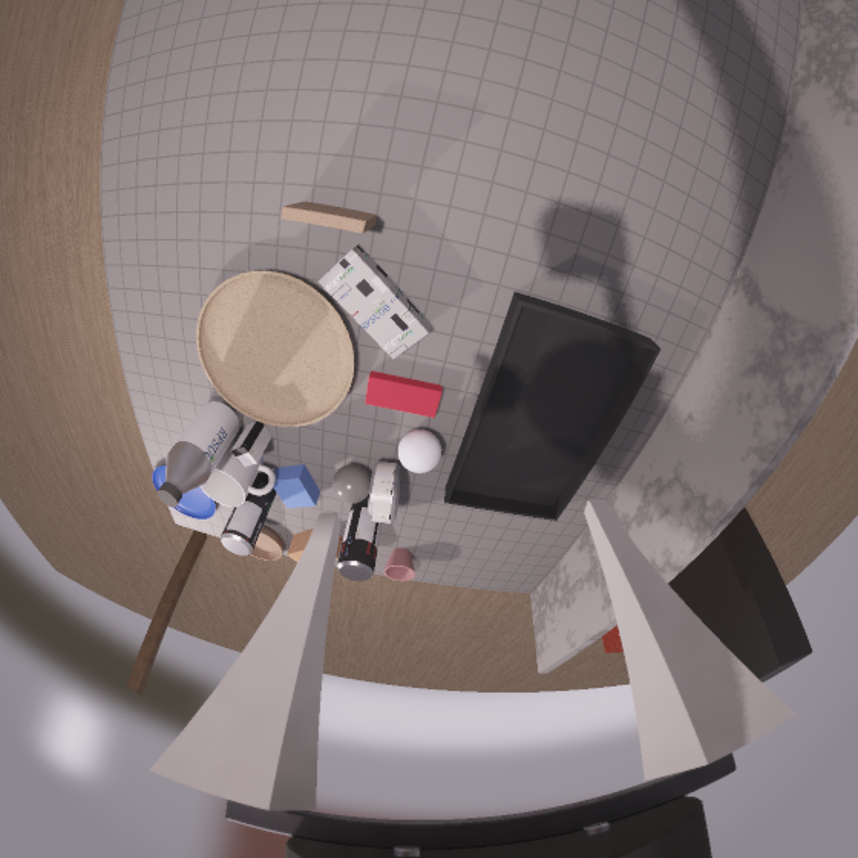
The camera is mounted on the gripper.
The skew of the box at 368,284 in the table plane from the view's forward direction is 43 degrees.
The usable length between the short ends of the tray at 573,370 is 11.8 inches.
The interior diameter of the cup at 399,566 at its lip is 2.0 inches.
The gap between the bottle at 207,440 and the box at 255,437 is 0.3 inches.
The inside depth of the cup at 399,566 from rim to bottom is 1.7 inches.
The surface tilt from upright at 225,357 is 89 degrees.
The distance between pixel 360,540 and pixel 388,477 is 4.2 inches.
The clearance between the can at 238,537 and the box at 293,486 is 0.5 inches.
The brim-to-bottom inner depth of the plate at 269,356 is 0.6 inches.
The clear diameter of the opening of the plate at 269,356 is 8.1 inches.
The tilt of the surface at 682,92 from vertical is 90 degrees.
